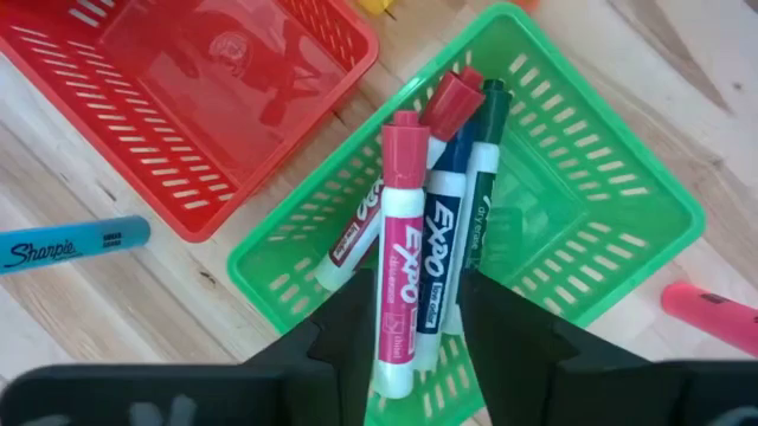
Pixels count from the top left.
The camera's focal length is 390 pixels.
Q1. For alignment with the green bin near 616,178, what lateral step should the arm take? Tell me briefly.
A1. 8.7 cm to the right, roughly.

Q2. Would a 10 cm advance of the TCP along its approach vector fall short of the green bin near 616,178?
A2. no

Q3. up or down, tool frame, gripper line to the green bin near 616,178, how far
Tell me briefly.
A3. Looks like 1.4 cm up.

